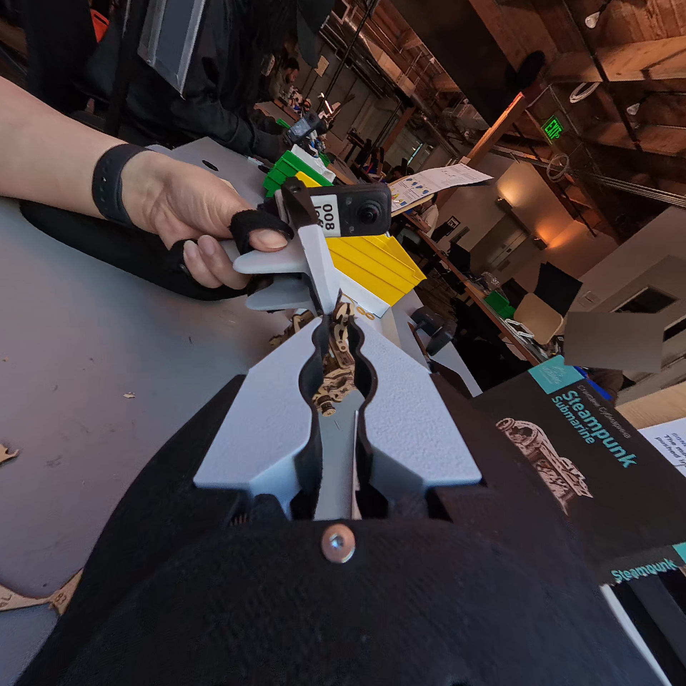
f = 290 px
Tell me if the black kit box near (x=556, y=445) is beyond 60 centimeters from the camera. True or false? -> False.
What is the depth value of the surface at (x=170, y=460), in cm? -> 6.9 centimeters.
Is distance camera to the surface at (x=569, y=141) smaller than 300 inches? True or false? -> True.
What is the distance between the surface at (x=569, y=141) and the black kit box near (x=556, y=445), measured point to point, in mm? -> 6591 millimeters.
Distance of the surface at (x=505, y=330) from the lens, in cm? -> 184.0 centimeters.
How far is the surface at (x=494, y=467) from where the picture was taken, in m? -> 0.067 meters.
